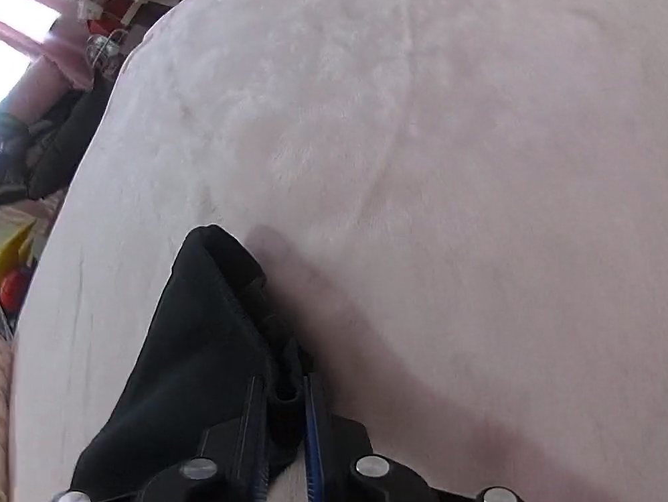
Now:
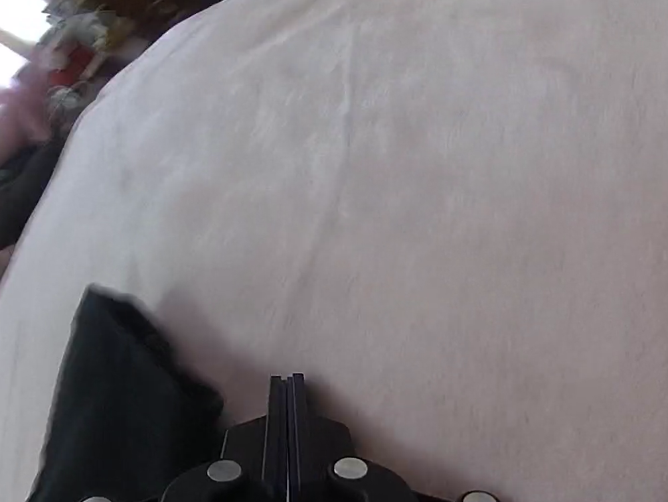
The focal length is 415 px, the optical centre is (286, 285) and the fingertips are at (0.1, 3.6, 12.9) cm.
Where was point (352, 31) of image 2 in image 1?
out of view
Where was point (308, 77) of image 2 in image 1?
[368, 17]
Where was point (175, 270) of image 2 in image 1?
[248, 192]
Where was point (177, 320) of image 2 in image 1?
[261, 236]
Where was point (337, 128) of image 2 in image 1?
[400, 62]
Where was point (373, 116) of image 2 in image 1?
[433, 53]
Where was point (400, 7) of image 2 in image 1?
out of view
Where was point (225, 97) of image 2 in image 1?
[287, 35]
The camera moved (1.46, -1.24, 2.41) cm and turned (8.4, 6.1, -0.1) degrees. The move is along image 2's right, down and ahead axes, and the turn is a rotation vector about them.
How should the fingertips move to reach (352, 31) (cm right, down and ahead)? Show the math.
Match in image 1: out of view, so can't triangulate
Depth by eye: about 21.5 cm
Right of the camera: about 4.0 cm
Down from the camera: about -15.4 cm
Offset = (right, down, depth) - fingertips = (4.0, -15.4, 21.5) - (0.1, 3.6, 12.9) = (3.9, -19.0, 8.6) cm
Between the fingers? no
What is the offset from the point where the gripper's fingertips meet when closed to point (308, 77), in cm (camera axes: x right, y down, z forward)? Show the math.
Match in image 1: (368, 17)
Lens distortion: too large to triangulate
Depth by eye: about 22.5 cm
Right of the camera: about 1.3 cm
Down from the camera: about -12.4 cm
Offset = (right, down, depth) - fingertips = (1.3, -12.4, 22.5) - (0.1, 3.6, 12.9) = (1.2, -16.0, 9.6) cm
Between the fingers? no
